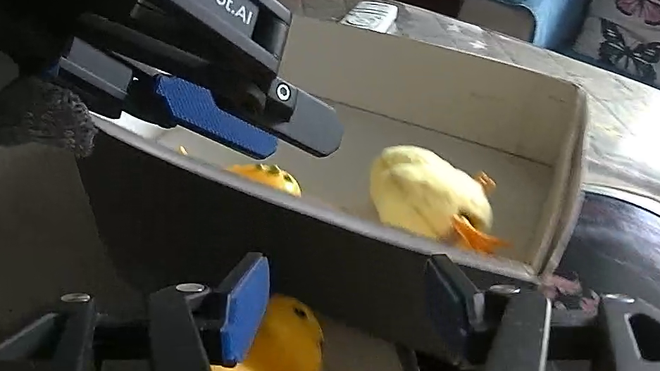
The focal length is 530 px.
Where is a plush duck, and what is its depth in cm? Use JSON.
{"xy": [418, 192], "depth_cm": 24.6}
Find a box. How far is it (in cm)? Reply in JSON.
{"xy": [175, 217], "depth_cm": 27.7}
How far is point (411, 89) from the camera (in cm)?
38.9
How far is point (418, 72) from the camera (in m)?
0.381
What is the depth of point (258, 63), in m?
0.127
